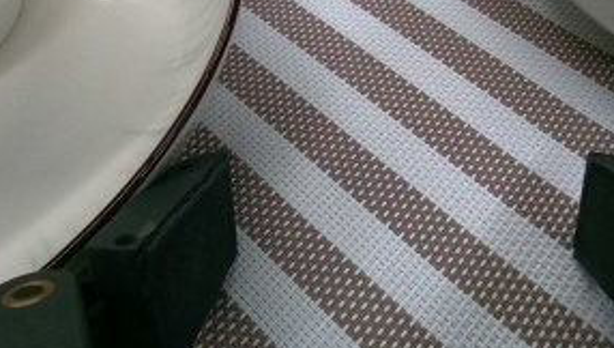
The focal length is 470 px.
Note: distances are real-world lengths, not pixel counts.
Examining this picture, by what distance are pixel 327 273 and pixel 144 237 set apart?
46 millimetres

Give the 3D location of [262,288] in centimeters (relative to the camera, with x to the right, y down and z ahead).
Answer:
(-0.9, 2.4, 10.1)

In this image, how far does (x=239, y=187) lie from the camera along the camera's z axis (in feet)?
0.367

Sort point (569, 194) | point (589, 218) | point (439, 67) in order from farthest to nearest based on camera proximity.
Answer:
point (439, 67)
point (569, 194)
point (589, 218)

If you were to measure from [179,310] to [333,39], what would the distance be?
0.281ft

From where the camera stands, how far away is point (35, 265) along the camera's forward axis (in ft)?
0.317

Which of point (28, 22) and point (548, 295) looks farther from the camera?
point (28, 22)

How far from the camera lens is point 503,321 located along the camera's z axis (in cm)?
9.1

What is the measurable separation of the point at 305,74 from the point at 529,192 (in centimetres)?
6.4

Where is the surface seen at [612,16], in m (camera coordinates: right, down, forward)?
(0.068, -0.035, 0.095)

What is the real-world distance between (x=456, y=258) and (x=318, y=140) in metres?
0.043

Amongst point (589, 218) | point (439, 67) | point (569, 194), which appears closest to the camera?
point (589, 218)

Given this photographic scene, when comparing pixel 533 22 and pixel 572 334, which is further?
pixel 533 22

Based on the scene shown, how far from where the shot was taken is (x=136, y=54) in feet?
0.400

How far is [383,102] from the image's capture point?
0.118m

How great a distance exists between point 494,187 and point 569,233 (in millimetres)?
19

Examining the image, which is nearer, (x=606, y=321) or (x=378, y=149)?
(x=606, y=321)

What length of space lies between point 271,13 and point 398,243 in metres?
0.077

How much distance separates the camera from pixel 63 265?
69 millimetres

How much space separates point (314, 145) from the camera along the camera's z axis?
0.115 m

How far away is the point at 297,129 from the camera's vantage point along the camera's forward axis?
117 millimetres

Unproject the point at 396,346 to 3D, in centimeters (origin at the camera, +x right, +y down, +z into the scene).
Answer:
(1.8, 3.4, 9.2)

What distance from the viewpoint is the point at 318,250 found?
103 millimetres
